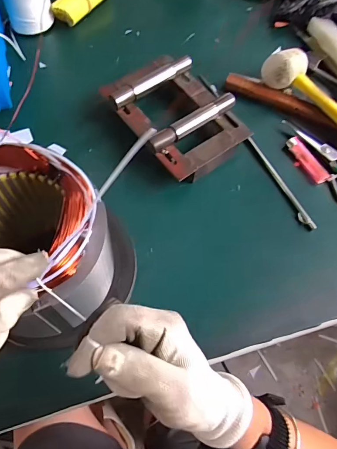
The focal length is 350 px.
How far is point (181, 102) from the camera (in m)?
0.47
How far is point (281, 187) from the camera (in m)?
0.47
